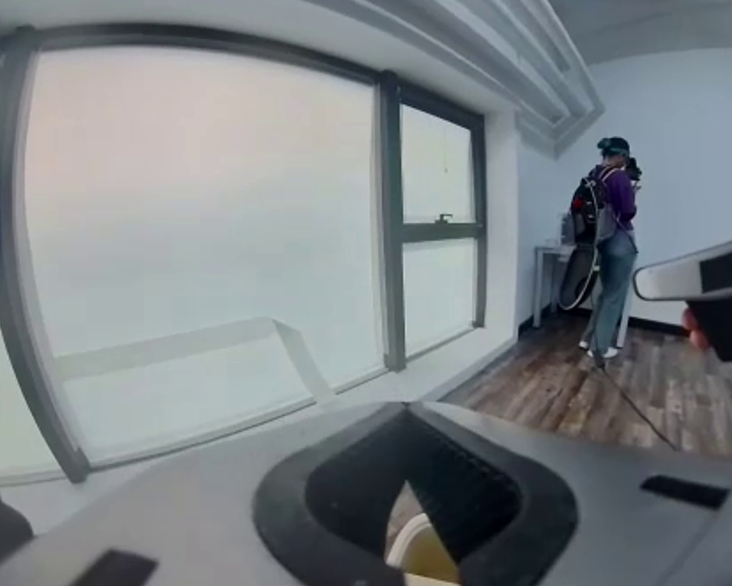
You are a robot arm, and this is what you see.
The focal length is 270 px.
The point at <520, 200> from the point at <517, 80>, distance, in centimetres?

94.1 centimetres

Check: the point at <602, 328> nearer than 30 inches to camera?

No

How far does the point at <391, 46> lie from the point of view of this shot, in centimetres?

93.2 centimetres

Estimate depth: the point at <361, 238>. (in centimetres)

138.0 centimetres

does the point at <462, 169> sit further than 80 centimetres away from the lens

Yes

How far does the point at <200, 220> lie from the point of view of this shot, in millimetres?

950 millimetres

